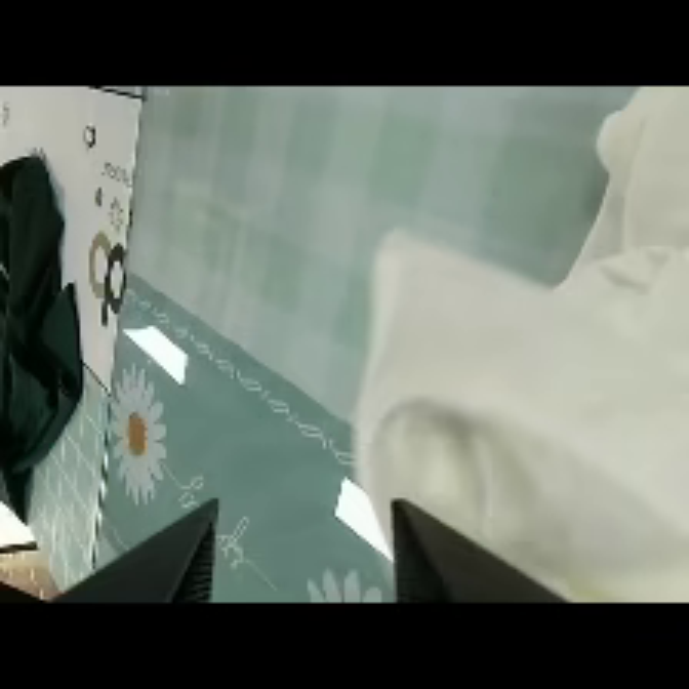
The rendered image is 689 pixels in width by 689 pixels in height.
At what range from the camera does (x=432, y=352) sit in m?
0.34

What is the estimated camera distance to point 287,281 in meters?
0.43

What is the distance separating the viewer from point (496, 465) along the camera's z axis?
31.8 cm

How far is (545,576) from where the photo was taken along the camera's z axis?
0.981ft

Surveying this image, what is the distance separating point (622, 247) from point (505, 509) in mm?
123

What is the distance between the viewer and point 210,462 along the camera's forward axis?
20.70 inches

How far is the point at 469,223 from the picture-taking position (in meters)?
0.31

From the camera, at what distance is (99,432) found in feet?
2.37

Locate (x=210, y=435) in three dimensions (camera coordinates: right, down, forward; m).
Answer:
(-0.066, 0.039, 0.523)

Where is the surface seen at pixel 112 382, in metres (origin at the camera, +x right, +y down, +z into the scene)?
(-0.182, 0.000, 0.686)

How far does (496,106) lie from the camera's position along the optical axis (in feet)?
0.96

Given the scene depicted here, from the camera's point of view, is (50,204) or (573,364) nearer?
(573,364)

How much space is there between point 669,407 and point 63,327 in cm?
63.5

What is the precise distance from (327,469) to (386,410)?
6.0 centimetres

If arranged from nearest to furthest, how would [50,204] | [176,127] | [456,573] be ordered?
[456,573], [176,127], [50,204]

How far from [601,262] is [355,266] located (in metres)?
0.14

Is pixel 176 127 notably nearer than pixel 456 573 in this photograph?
No

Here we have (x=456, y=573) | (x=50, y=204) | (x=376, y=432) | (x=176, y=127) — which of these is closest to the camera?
(x=456, y=573)

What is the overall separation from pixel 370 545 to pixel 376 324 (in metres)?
0.12

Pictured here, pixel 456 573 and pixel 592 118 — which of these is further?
pixel 592 118

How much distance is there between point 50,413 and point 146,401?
23.1 cm

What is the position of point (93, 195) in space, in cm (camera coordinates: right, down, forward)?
(-19.9, -18.2, 68.5)

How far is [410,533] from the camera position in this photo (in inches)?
6.85
